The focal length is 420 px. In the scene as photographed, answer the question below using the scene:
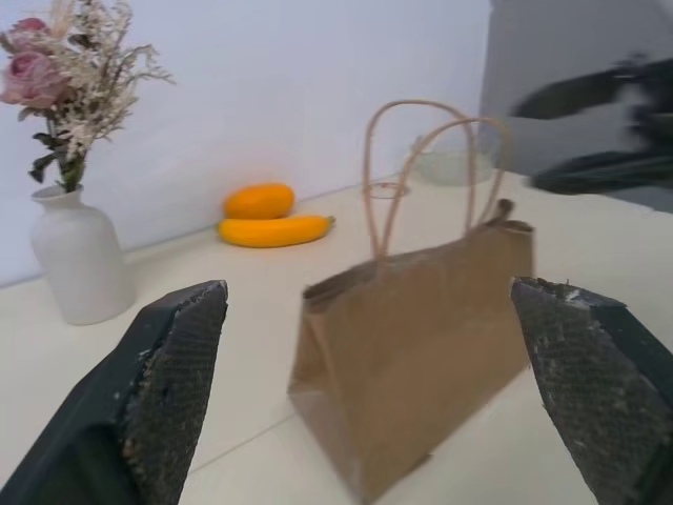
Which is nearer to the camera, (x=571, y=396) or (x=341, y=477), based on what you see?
(x=571, y=396)

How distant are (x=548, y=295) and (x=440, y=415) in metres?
0.22

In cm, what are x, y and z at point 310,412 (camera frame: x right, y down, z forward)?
(-1.8, 10.6, 28.1)

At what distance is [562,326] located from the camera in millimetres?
81

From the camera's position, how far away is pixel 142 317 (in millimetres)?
76

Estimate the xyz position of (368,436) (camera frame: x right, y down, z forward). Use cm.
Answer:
(1.8, 10.5, 24.1)

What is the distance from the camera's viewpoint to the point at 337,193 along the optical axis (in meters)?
0.77

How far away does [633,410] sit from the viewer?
0.207ft

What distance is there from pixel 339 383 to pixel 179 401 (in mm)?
159

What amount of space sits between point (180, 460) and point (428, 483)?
0.754 feet

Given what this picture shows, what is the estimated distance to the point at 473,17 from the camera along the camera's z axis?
83.0cm

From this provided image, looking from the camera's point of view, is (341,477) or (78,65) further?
(78,65)

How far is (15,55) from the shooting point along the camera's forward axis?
32.2cm

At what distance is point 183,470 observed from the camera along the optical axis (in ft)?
0.25

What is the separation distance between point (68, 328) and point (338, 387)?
0.36 metres

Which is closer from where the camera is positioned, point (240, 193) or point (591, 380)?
point (591, 380)

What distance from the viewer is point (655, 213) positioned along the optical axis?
610 millimetres

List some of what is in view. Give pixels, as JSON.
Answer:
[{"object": "bag", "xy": [421, 338]}]
